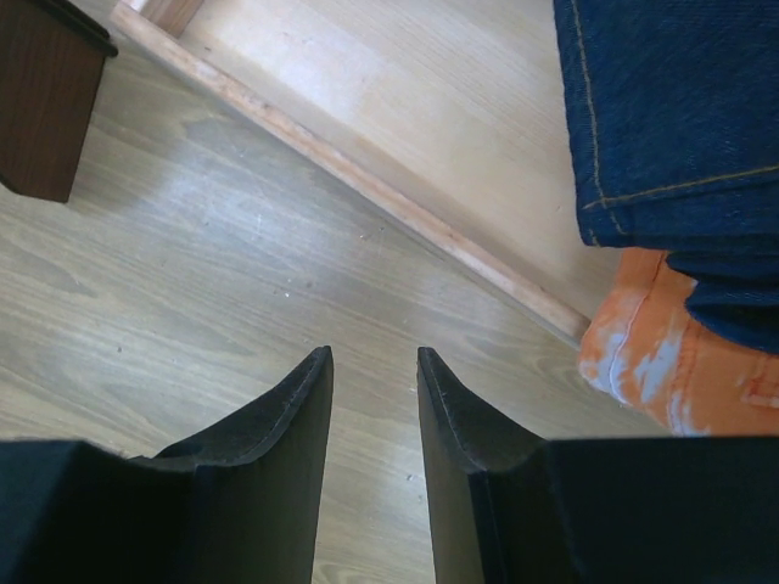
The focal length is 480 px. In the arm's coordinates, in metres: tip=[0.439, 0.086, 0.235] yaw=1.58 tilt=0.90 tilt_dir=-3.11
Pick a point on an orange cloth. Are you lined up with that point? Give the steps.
Orange cloth: pixel (701, 383)
Going straight down, the gripper lands at: (394, 327)
Gap right in the picture ≈ 0.132 m
Gap up in the picture ≈ -0.017 m
Picture right, in the arm's axes = (cos(yaw), sin(yaw)) = (cos(1.58), sin(1.58)) = (-0.009, 1.000)
Picture up, in the arm's axes = (-sin(yaw), cos(yaw)) = (-1.000, -0.009)
Move = gap right * picture right + gap up * picture up = 0.132 * (-0.009, 1.000) + (-0.017) * (-1.000, -0.009) = (0.016, 0.132) m
Goal = tip + move = (0.439, 0.086) + (0.016, 0.132) = (0.455, 0.218) m
Distance to move = sqrt(0.016^2 + 0.132^2) = 0.133 m
Lined up (within 0.02 m)? 0.133 >= 0.02, so no
